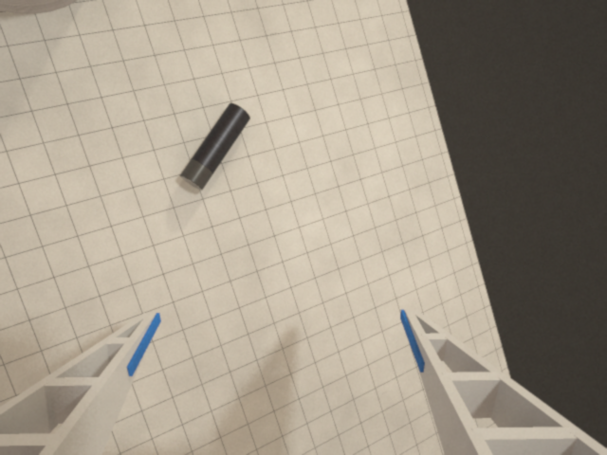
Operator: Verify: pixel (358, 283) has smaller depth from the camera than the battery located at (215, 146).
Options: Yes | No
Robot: No
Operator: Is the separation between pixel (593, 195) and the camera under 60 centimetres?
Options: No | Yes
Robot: No
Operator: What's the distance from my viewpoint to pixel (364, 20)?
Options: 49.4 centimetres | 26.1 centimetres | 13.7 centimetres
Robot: 26.1 centimetres
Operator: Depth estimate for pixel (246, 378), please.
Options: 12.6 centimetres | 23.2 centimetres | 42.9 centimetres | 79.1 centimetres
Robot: 23.2 centimetres
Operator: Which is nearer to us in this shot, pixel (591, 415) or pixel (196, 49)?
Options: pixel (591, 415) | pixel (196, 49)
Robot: pixel (196, 49)
